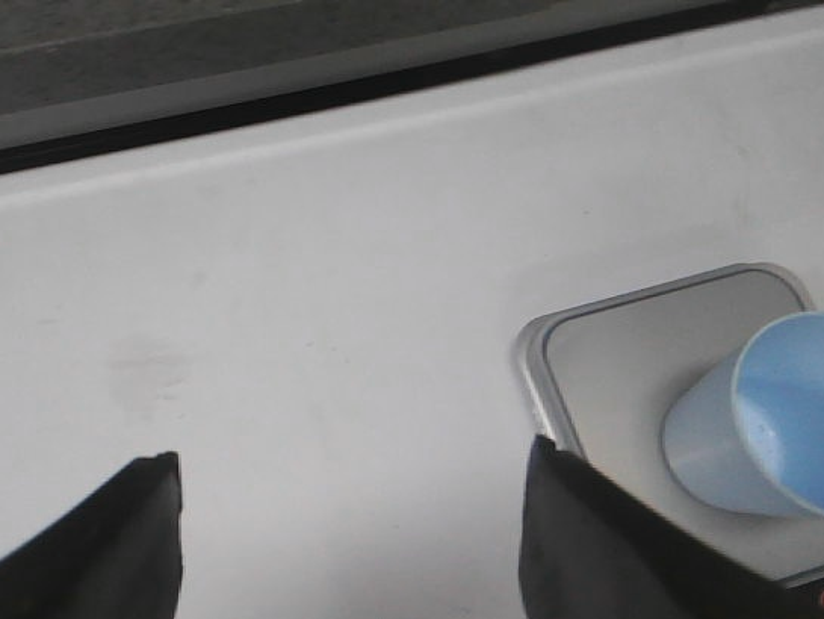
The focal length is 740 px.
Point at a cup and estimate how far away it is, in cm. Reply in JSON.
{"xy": [749, 469], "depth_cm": 25.4}
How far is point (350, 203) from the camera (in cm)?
41.1
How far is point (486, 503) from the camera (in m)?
0.364
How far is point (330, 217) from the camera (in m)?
0.408
